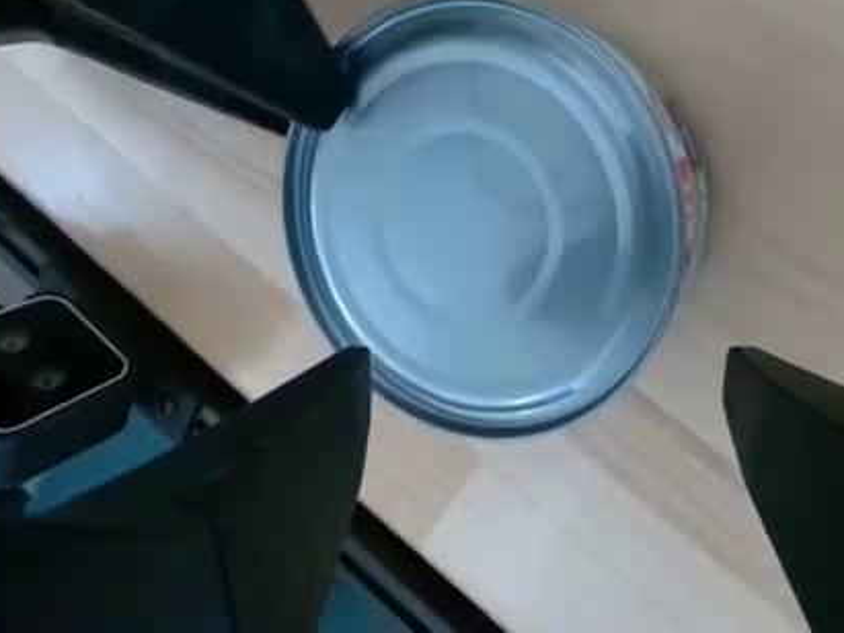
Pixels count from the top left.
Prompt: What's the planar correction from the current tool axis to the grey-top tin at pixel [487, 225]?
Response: Left by 1.2 cm, up by 1.7 cm.

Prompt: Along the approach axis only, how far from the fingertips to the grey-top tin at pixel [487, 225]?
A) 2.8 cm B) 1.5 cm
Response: A

